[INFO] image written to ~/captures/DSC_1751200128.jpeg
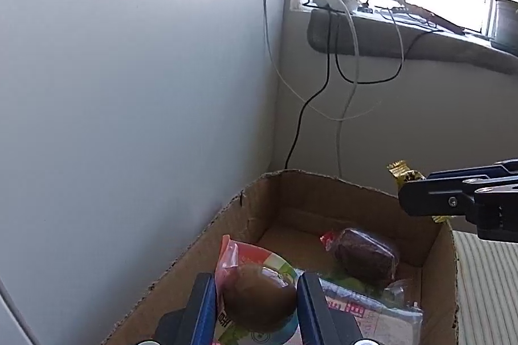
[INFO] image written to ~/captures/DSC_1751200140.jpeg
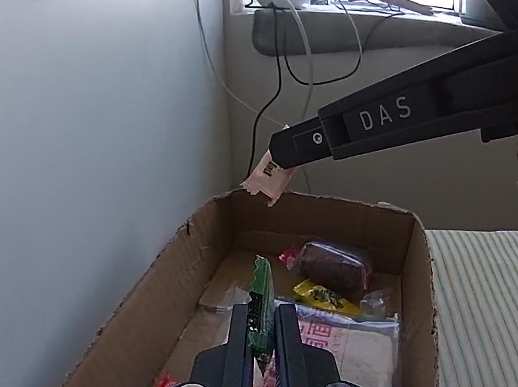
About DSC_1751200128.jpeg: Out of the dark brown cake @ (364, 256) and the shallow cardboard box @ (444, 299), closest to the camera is the shallow cardboard box.
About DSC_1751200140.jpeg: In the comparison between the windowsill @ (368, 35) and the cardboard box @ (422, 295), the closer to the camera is the cardboard box.
